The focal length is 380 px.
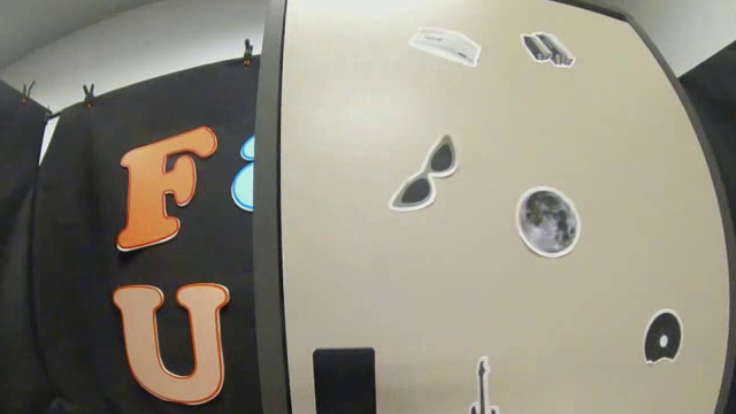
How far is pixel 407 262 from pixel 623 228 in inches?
6.21

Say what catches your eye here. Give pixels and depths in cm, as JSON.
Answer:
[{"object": "shoe cabinet door", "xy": [496, 311], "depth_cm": 20.5}]

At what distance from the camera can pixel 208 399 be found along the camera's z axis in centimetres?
62.1

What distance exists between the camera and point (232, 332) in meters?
0.663

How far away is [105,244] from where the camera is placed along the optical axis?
740 mm

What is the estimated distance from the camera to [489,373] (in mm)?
193

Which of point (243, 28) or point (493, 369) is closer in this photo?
point (493, 369)

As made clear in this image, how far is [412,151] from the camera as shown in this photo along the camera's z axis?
9.33 inches

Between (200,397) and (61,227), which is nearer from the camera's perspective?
(200,397)

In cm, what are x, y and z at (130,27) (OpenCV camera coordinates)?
(-86.8, -86.8, 108.2)

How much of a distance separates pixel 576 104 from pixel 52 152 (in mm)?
1215

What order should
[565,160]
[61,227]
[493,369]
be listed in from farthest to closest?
[61,227], [565,160], [493,369]

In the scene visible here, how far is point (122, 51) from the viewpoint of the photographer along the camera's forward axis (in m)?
1.019

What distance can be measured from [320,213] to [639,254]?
0.728 feet

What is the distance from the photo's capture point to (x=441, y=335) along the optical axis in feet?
0.661

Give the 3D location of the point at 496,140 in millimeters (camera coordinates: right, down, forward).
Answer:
(84, -53, 239)

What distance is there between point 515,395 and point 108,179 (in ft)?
3.257

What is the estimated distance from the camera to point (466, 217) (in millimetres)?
223
